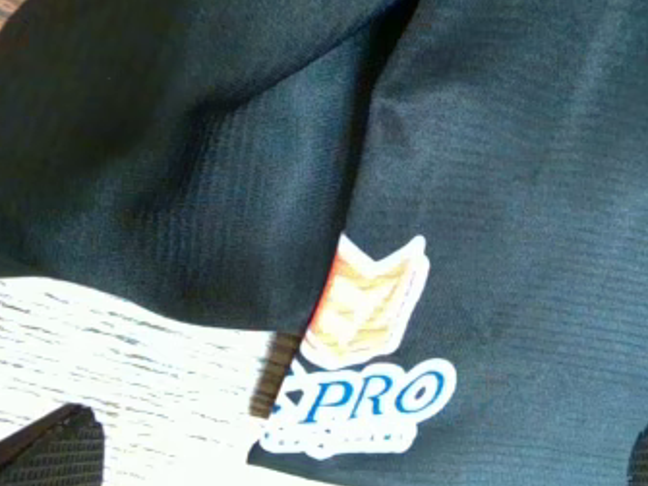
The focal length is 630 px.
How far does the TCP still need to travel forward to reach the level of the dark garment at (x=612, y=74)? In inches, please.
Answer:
~2.1 inches.
